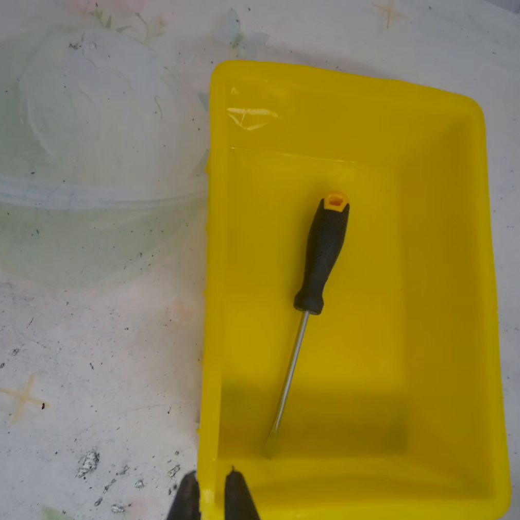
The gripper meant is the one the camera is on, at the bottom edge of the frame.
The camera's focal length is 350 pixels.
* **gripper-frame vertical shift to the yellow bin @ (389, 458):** Down by 13.0 cm.
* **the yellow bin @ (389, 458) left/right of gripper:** Right.
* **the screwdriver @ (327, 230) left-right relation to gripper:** Right.
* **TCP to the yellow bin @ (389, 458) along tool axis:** 12.0 cm.
